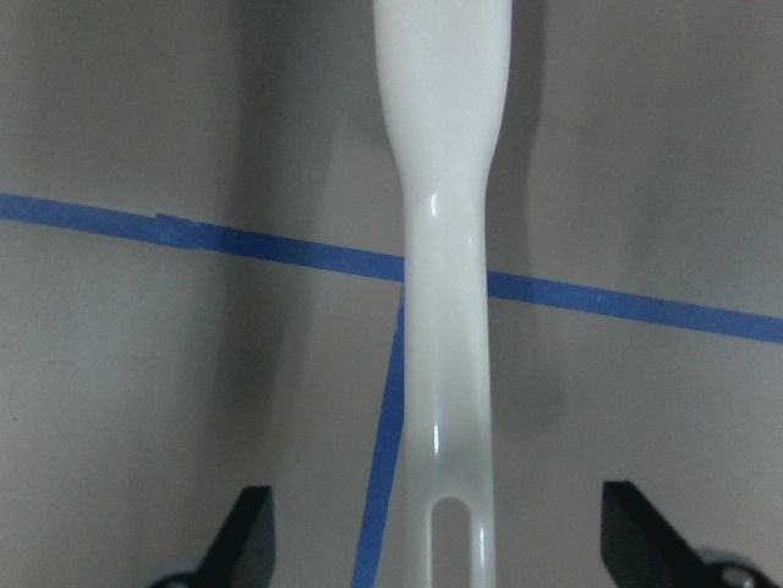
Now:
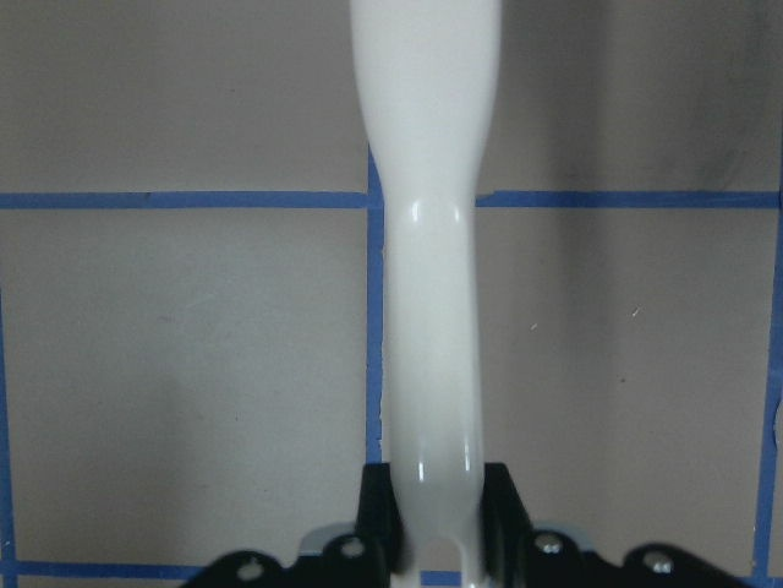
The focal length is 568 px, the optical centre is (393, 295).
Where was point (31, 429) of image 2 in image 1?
out of view
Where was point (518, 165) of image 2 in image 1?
out of view
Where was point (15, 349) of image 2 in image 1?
out of view
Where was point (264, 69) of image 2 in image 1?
out of view
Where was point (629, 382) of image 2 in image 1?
out of view
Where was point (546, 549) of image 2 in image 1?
on the gripper
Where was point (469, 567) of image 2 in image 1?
moved
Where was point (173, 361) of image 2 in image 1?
out of view
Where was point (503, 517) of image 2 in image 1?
on the gripper
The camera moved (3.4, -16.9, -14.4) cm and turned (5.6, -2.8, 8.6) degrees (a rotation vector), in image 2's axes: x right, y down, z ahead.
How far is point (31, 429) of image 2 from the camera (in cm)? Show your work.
Match in image 1: out of view, so can't triangulate
Estimated depth ≈ 36.0 cm
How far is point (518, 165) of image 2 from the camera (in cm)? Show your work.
Match in image 1: out of view, so can't triangulate
Estimated depth ≈ 33.7 cm
